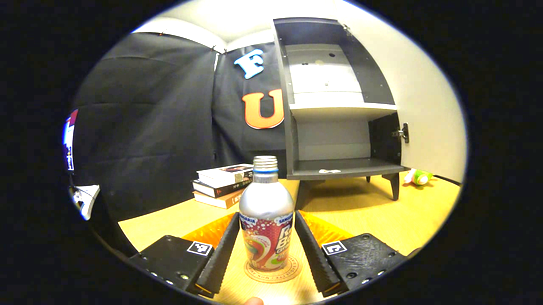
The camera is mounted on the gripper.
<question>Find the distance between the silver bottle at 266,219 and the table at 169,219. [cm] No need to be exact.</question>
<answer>about 39 centimeters</answer>
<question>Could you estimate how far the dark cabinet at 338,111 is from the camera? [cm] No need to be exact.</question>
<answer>about 33 centimeters</answer>
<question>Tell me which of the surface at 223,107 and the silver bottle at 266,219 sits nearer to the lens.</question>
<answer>the silver bottle at 266,219</answer>
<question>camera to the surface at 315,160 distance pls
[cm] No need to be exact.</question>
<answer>about 56 centimeters</answer>
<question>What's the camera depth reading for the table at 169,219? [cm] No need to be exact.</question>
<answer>about 28 centimeters</answer>
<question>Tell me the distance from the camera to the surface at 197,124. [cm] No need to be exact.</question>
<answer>about 78 centimeters</answer>
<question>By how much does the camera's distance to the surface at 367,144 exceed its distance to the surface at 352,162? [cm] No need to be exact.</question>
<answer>about 8 centimeters</answer>
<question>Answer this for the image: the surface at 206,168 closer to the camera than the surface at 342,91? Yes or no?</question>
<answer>no</answer>
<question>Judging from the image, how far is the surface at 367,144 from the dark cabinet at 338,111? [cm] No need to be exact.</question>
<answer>about 31 centimeters</answer>
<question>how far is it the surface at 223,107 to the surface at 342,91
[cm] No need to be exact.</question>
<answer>about 77 centimeters</answer>
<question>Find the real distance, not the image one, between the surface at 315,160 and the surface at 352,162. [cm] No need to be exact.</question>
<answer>about 17 centimeters</answer>
